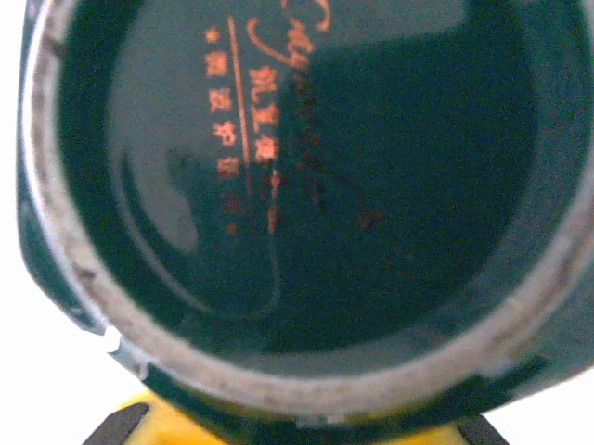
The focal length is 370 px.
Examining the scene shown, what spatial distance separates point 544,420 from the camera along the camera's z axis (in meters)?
0.48

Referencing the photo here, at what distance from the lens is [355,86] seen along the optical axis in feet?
0.16

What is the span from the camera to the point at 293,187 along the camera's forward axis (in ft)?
0.16

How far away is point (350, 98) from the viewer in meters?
0.05

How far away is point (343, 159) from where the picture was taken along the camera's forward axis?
0.05m

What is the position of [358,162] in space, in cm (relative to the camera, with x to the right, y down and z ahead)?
(0.8, -0.8, 4.8)

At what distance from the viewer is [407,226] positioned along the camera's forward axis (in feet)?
0.15

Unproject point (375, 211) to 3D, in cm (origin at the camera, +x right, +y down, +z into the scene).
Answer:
(1.0, -0.2, 4.7)

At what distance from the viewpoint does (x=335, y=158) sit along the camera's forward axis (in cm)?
4.8

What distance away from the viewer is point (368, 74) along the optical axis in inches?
1.91

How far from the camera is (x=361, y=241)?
0.154ft

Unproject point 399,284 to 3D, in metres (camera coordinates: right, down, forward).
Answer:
(0.013, 0.008, 0.047)
